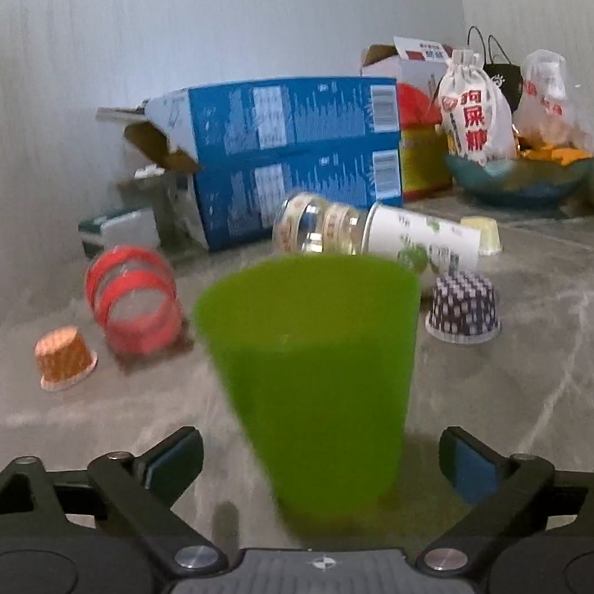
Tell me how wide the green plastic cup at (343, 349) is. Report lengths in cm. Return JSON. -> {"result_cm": 5.7}
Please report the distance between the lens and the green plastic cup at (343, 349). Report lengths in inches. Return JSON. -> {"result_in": 4.2}
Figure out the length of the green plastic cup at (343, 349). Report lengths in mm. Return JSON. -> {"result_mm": 95}
